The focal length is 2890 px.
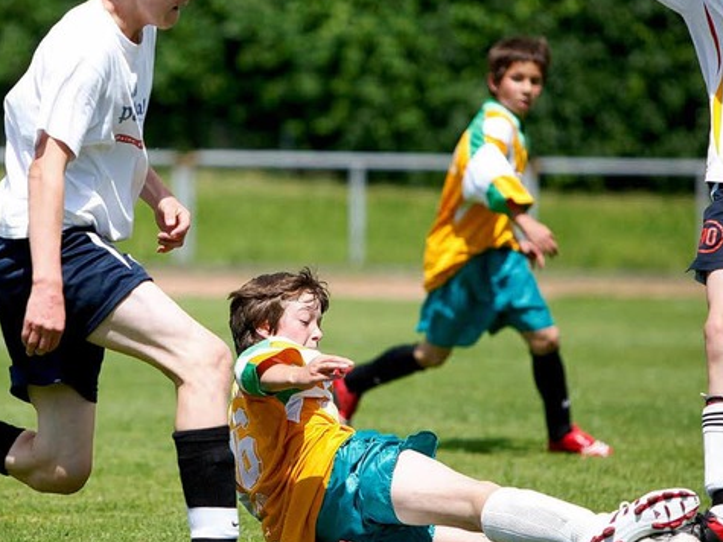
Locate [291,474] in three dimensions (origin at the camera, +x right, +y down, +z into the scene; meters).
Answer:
(-0.21, 0.61, 8.76)

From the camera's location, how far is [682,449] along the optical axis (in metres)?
14.5

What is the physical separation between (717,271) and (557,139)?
38.6 metres

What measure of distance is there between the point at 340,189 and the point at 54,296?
110ft

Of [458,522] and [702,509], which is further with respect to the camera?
[702,509]

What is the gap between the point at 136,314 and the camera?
26.1ft

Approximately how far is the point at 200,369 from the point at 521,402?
1092 cm

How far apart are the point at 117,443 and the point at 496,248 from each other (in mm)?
2215

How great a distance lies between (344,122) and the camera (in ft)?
158

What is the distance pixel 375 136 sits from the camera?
47825mm

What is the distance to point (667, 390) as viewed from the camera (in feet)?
64.6

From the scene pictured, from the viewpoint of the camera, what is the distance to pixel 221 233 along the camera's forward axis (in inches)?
1578

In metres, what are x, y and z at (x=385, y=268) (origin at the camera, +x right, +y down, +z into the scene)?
(0.33, -0.03, 39.06)

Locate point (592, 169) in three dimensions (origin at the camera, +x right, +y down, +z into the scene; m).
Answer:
(3.22, -1.41, 40.24)

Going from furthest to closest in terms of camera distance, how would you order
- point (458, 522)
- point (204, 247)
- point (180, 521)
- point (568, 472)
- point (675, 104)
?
point (675, 104) > point (204, 247) > point (568, 472) > point (180, 521) > point (458, 522)

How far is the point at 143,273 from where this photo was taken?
27.0ft

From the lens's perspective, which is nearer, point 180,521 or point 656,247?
point 180,521

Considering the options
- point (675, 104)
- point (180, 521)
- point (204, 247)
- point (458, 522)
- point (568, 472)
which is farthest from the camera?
point (675, 104)

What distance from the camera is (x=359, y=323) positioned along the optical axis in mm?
28100

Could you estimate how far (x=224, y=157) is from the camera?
134 ft

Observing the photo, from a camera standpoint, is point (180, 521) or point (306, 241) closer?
point (180, 521)

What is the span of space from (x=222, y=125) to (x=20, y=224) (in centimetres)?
4216

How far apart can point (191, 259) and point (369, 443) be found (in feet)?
99.2
